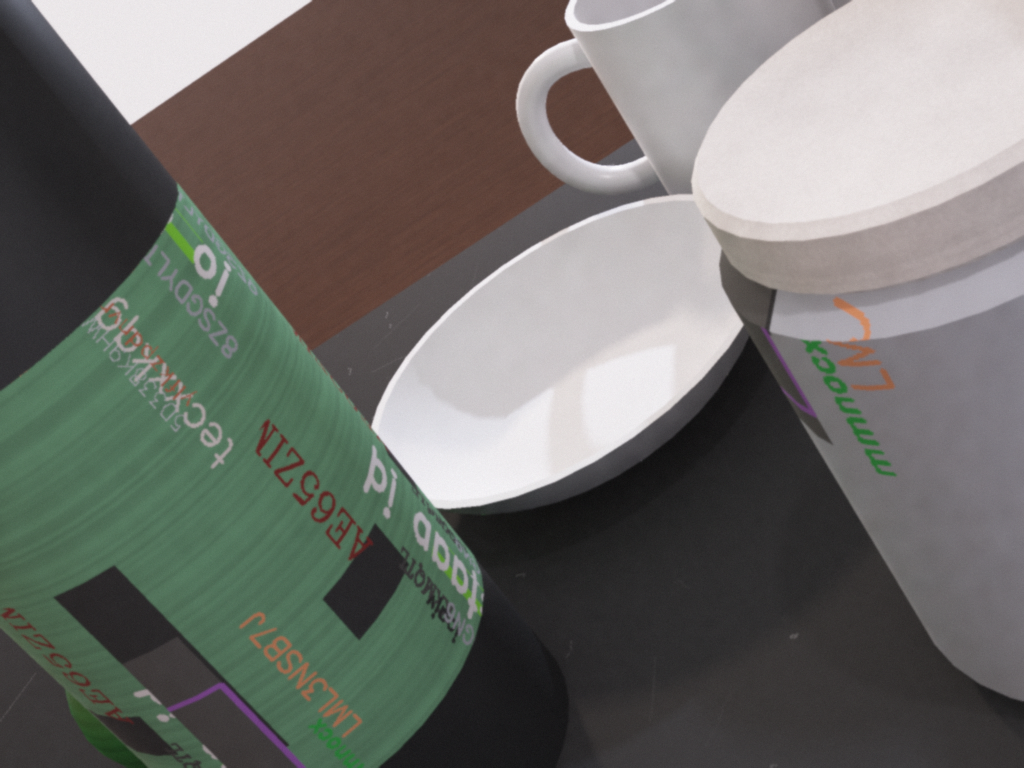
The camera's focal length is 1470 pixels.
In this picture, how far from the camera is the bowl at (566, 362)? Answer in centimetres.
The camera is 47.5 cm from the bowl at (566, 362).
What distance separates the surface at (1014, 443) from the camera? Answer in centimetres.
23.3 cm.
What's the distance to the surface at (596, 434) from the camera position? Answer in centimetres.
Its depth is about 43.4 cm.
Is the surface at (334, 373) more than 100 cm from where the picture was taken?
no
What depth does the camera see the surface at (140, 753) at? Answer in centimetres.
It's 31.8 cm away.
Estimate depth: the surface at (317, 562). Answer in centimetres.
Close to 29.7 cm.
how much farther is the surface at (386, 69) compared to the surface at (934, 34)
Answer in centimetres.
Around 347.6 cm deeper.
